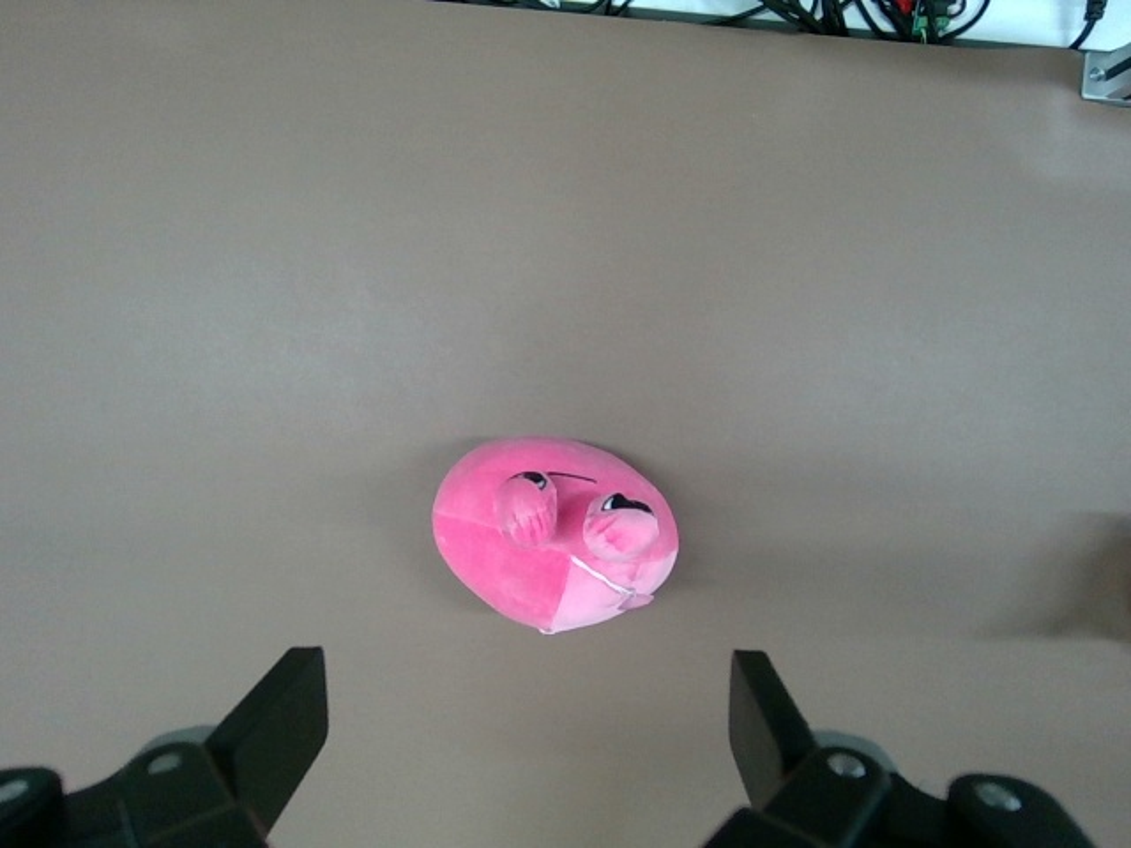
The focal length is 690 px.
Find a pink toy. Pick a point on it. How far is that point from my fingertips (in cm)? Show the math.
Where the fingertips would meet: pixel (528, 690), depth ≈ 16.4 cm
Pink toy: pixel (552, 529), depth ≈ 44.7 cm
Forward = object depth − fingertip depth = 44.7 − 16.4 = 28.3 cm
Right of the fingertips ≈ -0.2 cm
Down from the fingertips ≈ 0.1 cm
Total distance = √(forward² + right² + down²) = √(28.3² + (-0.2)² + 0.1²) = 28.3 cm
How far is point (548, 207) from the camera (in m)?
0.593
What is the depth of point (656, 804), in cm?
62.6
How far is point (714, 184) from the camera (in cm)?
59.9
